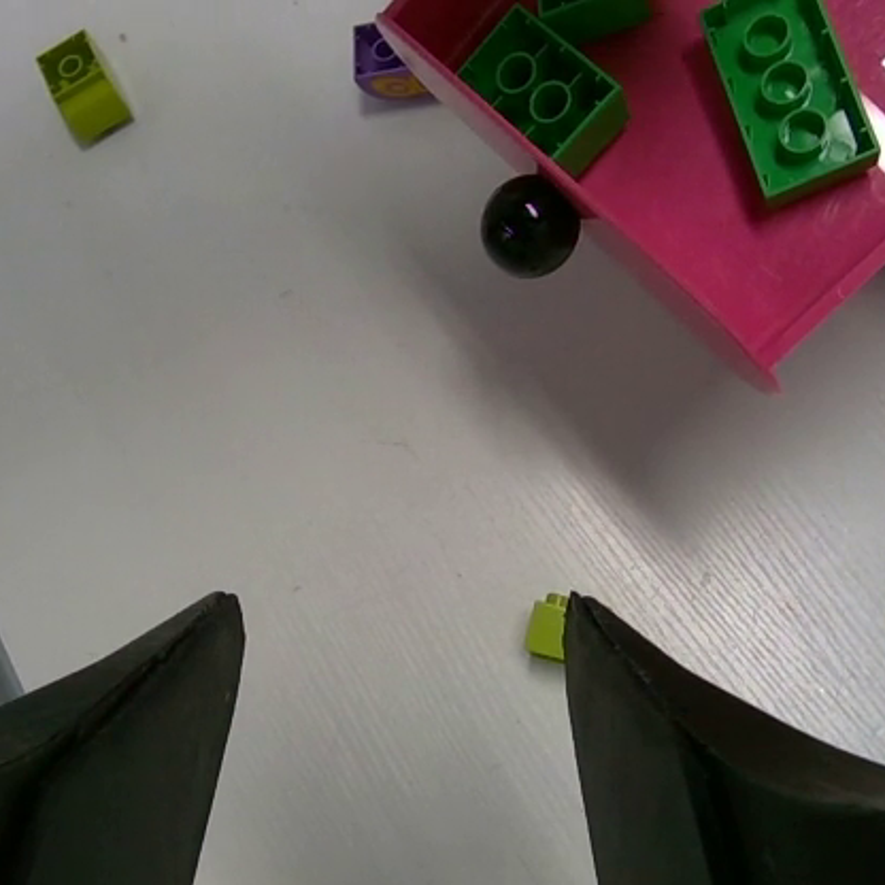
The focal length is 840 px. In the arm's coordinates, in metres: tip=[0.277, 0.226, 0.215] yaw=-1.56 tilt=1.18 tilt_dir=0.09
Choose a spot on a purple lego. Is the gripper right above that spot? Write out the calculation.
Purple lego: pixel (381, 73)
Going straight down, the gripper lands at: (510, 699)
Gap right in the image ~ -0.053 m
Gap up in the image ~ 0.290 m
Image right, in the arm's axes = (cos(yaw), sin(yaw)) = (cos(-1.56), sin(-1.56)) = (0.011, -1.000)
Image up, in the arm's axes = (-sin(yaw), cos(yaw)) = (1.000, 0.011)
Move = gap right * image right + gap up * image up = -0.053 * (0.011, -1.000) + 0.290 * (1.000, 0.011) = (0.289, 0.056) m
Goal = tip + move = (0.277, 0.226) + (0.289, 0.056) = (0.566, 0.282) m
Distance to move = sqrt(0.289**2 + 0.056**2) = 0.294 m
Lined up (within 0.02 m)? 0.294 >= 0.02, so no
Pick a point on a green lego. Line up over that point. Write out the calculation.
Green lego: pixel (803, 118)
Going straight down, the gripper lands at: (510, 699)
Gap right in the image ~ 0.099 m
Gap up in the image ~ 0.150 m
Image right, in the arm's axes = (cos(yaw), sin(yaw)) = (cos(-1.56), sin(-1.56)) = (0.011, -1.000)
Image up, in the arm's axes = (-sin(yaw), cos(yaw)) = (1.000, 0.011)
Move = gap right * image right + gap up * image up = 0.099 * (0.011, -1.000) + 0.150 * (1.000, 0.011) = (0.151, -0.097) m
Goal = tip + move = (0.277, 0.226) + (0.151, -0.097) = (0.428, 0.129) m
Distance to move = sqrt(0.151**2 + (-0.097)**2) = 0.179 m
Already lined up (within 0.02 m)? 0.179 >= 0.02, so no
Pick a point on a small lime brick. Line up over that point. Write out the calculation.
Small lime brick: pixel (79, 79)
Going straight down, the gripper lands at: (510, 699)
Gap right in the image ~ -0.220 m
Gap up in the image ~ 0.320 m
Image right, in the arm's axes = (cos(yaw), sin(yaw)) = (cos(-1.56), sin(-1.56)) = (0.011, -1.000)
Image up, in the arm's axes = (-sin(yaw), cos(yaw)) = (1.000, 0.011)
Move = gap right * image right + gap up * image up = -0.220 * (0.011, -1.000) + 0.320 * (1.000, 0.011) = (0.318, 0.224) m
Goal = tip + move = (0.277, 0.226) + (0.318, 0.224) = (0.595, 0.450) m
Distance to move = sqrt(0.318**2 + 0.224**2) = 0.389 m
Already lined up (within 0.02 m)? 0.389 >= 0.02, so no
